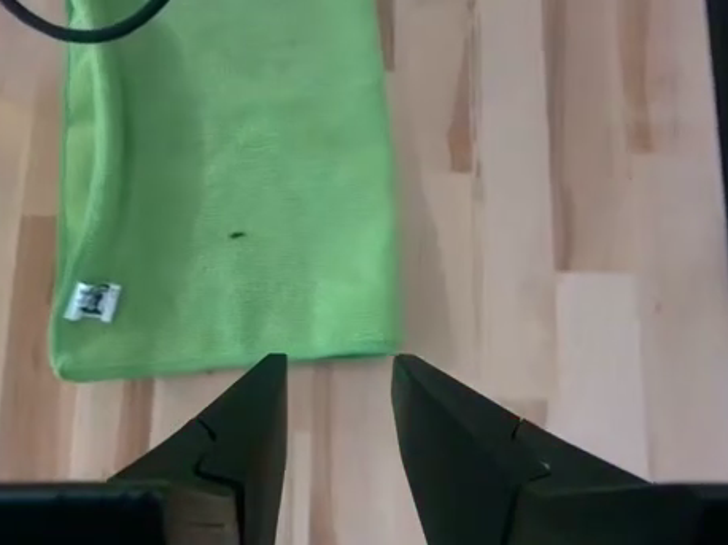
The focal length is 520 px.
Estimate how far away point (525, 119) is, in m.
0.30
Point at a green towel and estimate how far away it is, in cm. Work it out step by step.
Pixel: (228, 221)
Edge pixels: (61, 192), (393, 180)
Size in pixels = √((393 - 61)² + (192 - 180)²) = 332 px
Real size ≈ 19.6 cm
Distance from the camera = focal length × real size / size in pixels = 520 × 19.6 / 332 = 30.7 cm
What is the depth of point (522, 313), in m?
0.28
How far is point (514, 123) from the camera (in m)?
0.30
